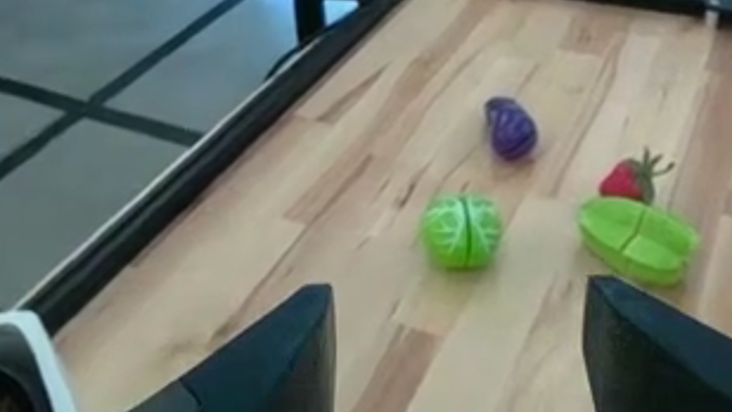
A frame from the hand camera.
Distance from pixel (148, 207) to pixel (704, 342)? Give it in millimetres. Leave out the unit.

528

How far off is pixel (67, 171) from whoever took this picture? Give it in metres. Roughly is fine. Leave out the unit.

2.13

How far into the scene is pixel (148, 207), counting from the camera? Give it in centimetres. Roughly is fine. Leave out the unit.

57

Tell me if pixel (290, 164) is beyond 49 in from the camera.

No

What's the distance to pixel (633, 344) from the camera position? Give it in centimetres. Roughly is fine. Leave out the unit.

9

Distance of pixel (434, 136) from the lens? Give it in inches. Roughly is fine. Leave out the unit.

25

